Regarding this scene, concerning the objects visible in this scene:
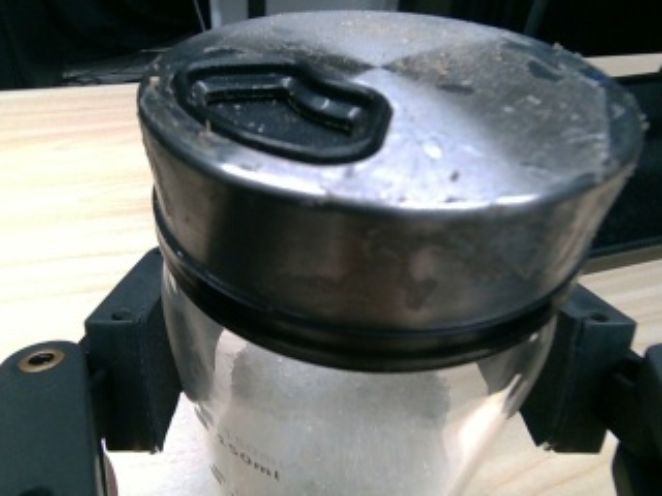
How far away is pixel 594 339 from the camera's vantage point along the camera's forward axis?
0.074m

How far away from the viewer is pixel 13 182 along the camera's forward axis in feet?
0.875

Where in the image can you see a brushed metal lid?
(398, 135)

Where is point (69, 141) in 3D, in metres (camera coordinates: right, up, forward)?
(-0.190, 0.077, 0.311)

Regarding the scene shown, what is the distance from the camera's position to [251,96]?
2.21 inches

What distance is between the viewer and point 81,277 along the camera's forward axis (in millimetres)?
209

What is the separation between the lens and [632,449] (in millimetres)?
71

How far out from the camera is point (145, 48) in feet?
5.447

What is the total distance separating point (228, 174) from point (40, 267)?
0.710 feet

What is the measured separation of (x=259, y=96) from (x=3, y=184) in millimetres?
285

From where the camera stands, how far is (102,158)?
0.295 m

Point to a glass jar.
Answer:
(346, 414)

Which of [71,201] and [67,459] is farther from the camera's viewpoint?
[71,201]

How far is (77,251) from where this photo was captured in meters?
0.223

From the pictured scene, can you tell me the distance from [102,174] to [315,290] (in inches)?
10.94

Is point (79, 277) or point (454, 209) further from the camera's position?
point (79, 277)

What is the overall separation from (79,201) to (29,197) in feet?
0.104

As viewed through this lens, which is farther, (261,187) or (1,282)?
(1,282)

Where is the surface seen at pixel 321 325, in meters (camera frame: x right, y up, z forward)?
(-0.001, -0.009, 0.051)
